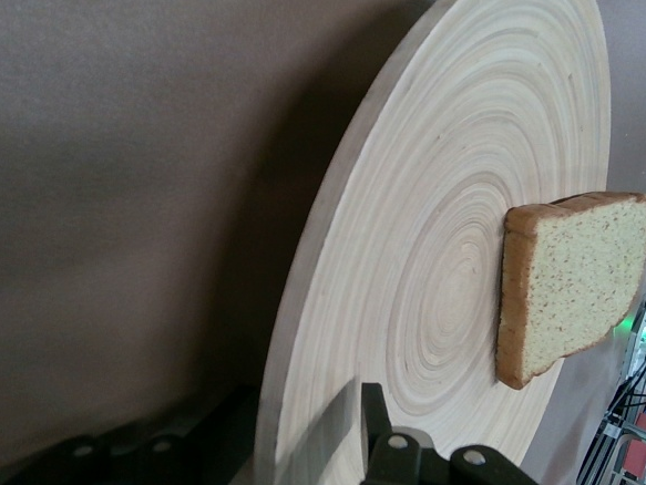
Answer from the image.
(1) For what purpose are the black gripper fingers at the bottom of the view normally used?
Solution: Grasping and holding objects.
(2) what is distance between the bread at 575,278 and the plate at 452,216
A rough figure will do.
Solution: That's roughly 125mm.
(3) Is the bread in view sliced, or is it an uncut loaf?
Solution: The bread is sliced.
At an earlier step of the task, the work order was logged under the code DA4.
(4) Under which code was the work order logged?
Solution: The work order was logged under the code DA4.
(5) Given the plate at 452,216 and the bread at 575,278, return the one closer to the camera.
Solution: The plate is nearer the lens.
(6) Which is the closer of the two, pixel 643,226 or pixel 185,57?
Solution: It's pixel 185,57.
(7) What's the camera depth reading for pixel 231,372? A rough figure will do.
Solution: About 142mm from the camera.
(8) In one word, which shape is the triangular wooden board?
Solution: Round
